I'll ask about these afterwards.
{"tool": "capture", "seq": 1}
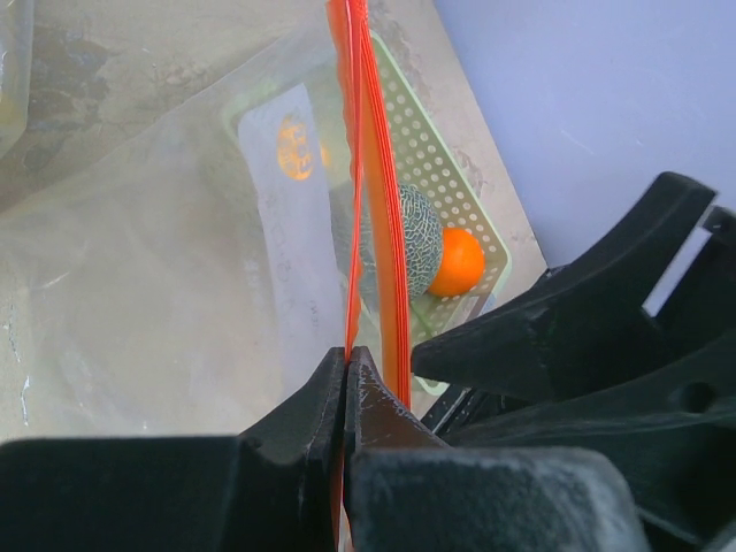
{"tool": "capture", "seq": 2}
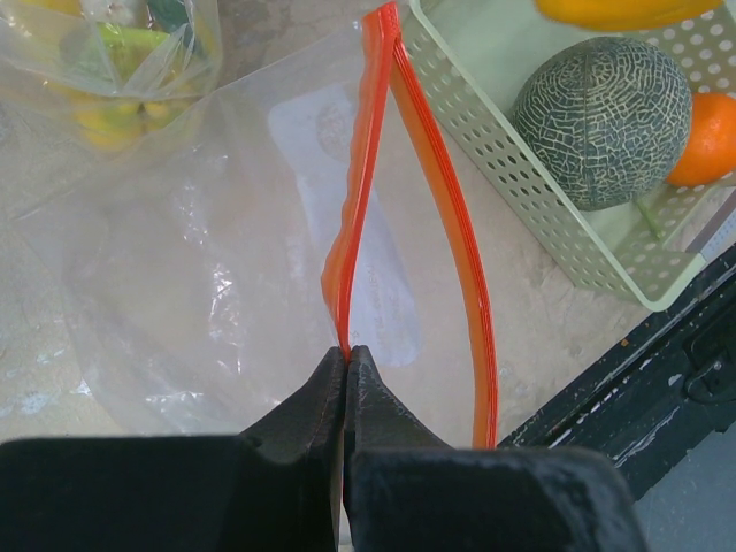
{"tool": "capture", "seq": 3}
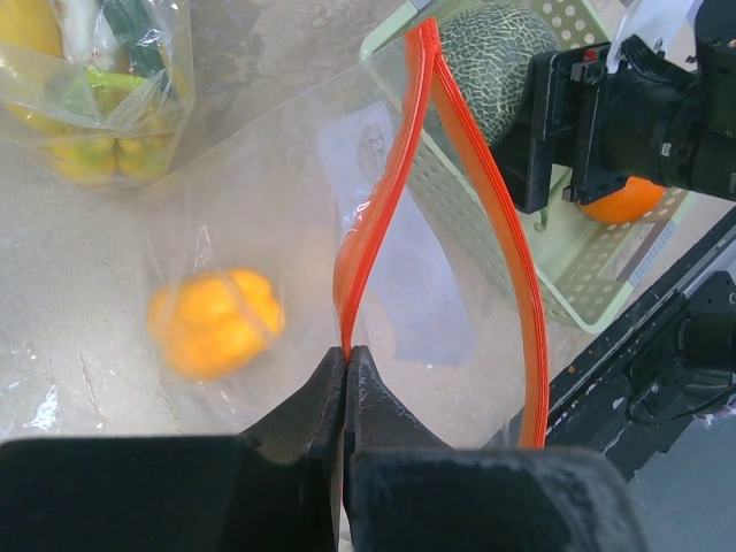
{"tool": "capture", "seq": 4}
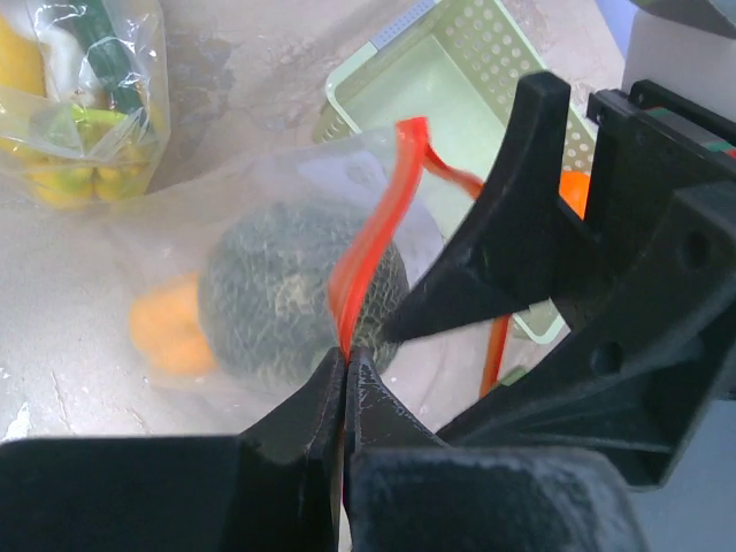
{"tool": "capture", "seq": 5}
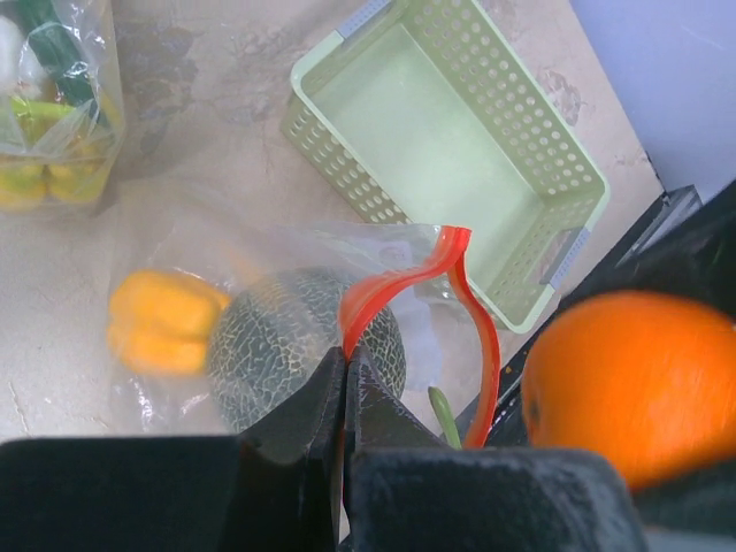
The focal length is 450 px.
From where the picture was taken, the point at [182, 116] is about 369 mm away.
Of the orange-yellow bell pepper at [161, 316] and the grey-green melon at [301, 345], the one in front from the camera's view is the grey-green melon.
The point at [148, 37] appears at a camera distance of 363 mm.
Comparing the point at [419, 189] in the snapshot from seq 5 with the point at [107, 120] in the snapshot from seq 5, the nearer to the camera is the point at [107, 120] in the snapshot from seq 5.
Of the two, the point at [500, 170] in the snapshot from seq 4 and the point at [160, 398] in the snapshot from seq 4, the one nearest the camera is the point at [500, 170] in the snapshot from seq 4.
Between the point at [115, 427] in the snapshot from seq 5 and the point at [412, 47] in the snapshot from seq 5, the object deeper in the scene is the point at [412, 47] in the snapshot from seq 5.
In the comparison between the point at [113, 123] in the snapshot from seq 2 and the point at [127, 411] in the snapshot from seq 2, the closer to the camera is the point at [113, 123] in the snapshot from seq 2.
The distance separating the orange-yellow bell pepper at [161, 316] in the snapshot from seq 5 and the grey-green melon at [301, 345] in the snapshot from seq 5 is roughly 121 mm.
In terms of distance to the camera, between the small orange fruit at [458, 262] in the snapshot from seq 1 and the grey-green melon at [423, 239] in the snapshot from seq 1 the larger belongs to the small orange fruit.
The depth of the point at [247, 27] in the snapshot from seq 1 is 432 mm.
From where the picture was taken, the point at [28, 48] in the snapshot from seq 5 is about 229 mm away.
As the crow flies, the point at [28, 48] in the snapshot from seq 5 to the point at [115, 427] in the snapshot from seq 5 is 250 mm.
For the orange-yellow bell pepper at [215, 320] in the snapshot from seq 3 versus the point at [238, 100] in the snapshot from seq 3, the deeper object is the point at [238, 100] in the snapshot from seq 3.
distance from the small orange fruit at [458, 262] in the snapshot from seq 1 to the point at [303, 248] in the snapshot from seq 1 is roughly 169 mm
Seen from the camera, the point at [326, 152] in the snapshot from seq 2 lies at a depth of 343 mm.
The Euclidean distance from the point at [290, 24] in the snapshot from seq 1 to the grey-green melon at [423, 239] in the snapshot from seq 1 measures 292 mm.
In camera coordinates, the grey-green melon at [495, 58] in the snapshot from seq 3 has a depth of 295 mm.
